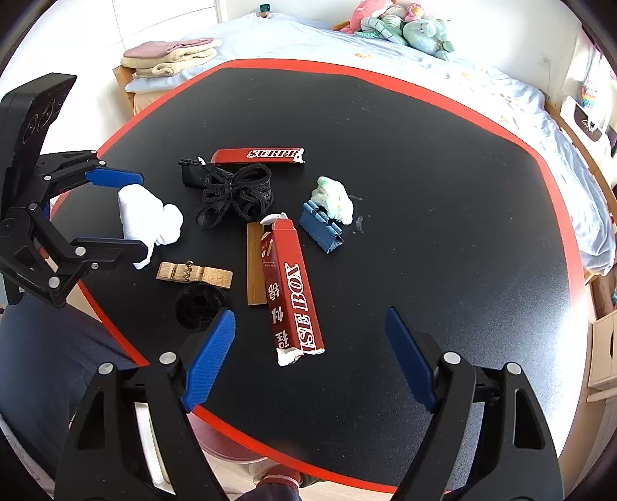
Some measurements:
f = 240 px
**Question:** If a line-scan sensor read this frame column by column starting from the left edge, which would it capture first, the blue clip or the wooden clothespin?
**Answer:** the wooden clothespin

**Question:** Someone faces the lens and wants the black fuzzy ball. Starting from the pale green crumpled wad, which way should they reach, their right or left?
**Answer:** right

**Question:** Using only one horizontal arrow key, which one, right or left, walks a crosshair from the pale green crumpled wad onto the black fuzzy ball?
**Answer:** left

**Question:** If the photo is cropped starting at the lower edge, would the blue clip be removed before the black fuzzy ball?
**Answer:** no

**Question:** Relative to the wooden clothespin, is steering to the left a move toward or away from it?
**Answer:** toward

